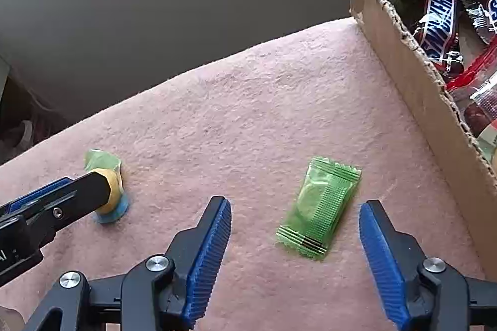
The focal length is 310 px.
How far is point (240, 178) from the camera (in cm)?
15.8
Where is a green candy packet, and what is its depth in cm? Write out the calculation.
Position in the image: (330, 182)
Endpoints: (298, 251), (336, 162)
Size in pixels = √((336 − 298)² + (251 − 162)²) = 97 px
True size ≈ 4.8 cm
Depth = focal length × true size / size in pixels = 310 × 4.8 / 97 = 15.3 cm
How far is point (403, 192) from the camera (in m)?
0.140
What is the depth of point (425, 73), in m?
0.098
